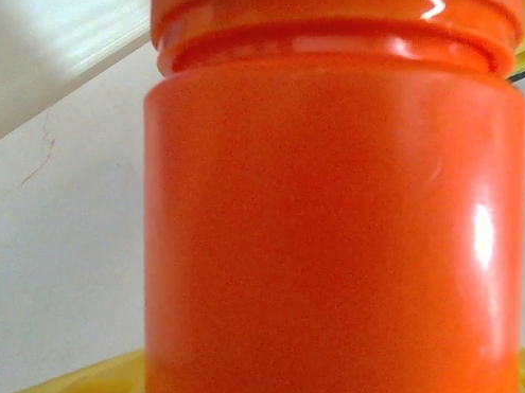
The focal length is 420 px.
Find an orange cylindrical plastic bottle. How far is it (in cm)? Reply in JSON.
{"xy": [335, 120], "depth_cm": 4.7}
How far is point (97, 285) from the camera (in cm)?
30.3
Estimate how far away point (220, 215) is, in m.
0.05
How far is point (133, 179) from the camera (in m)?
0.37
